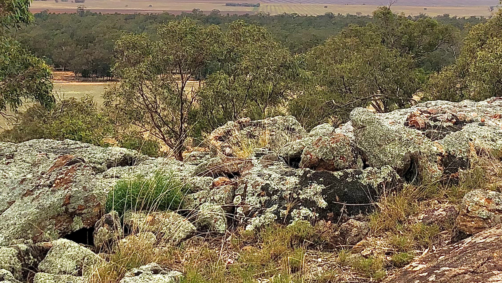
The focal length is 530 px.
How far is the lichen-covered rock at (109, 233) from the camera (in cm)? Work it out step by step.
Endpoints: (106, 213), (106, 251)
Real span: about 34.6 cm
Span in pixels = 251 - 213 = 38 px
Depth = focal length * real span / span in pixels = 530 * 34.6 / 38 = 482.6 cm
